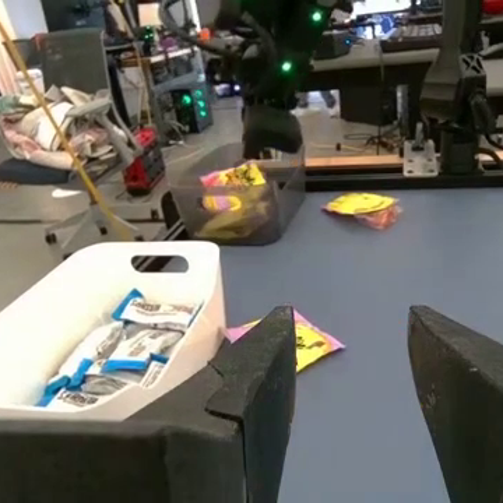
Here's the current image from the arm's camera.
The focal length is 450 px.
Question: Is the white bin seen at (71, 348) less than 69cm from where the fingers end? Yes or no?
Answer: yes

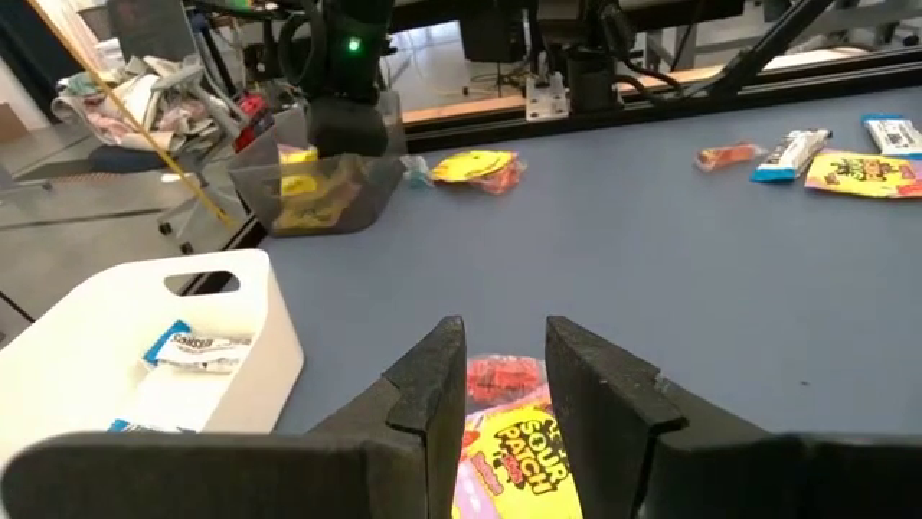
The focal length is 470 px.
Question: Is the red sweet seen at (496, 378) less than 8.2cm from where the fingers end? Yes or no?
Answer: no

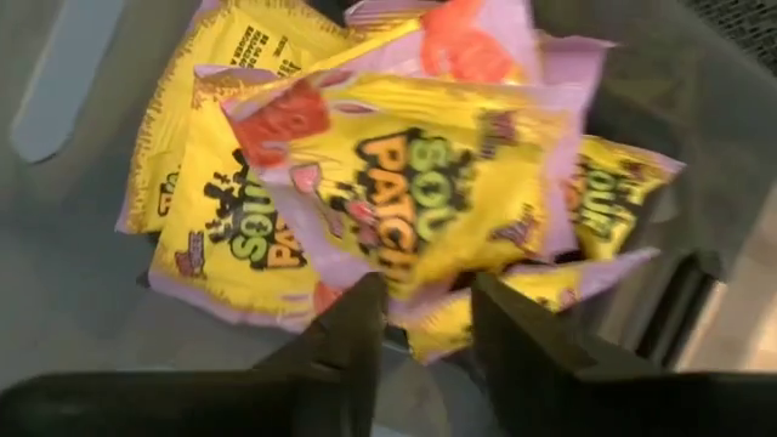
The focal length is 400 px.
Question: Is the topmost yellow packet seen at (424, 170) less than 7cm from where the fingers end? Yes or no?
Answer: yes

